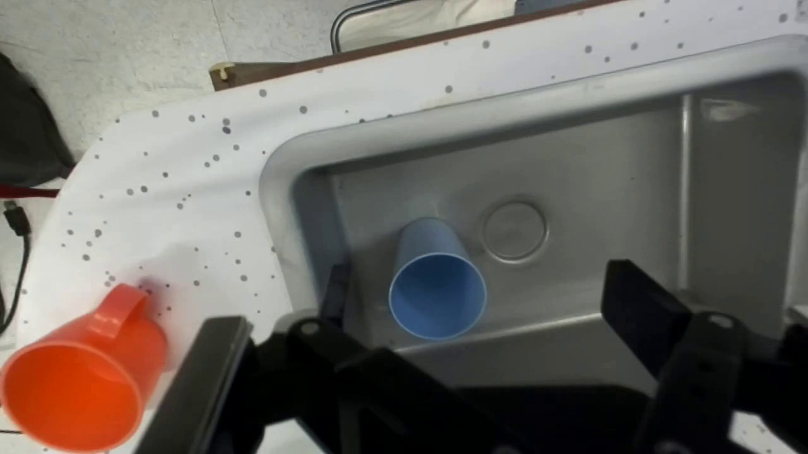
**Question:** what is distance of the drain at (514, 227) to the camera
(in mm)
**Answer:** approximately 275 mm

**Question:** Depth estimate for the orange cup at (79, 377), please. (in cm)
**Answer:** approximately 22.6 cm

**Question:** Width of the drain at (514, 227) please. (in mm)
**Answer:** approximately 37 mm

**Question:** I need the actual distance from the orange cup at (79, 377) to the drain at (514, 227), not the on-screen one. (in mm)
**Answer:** approximately 240 mm

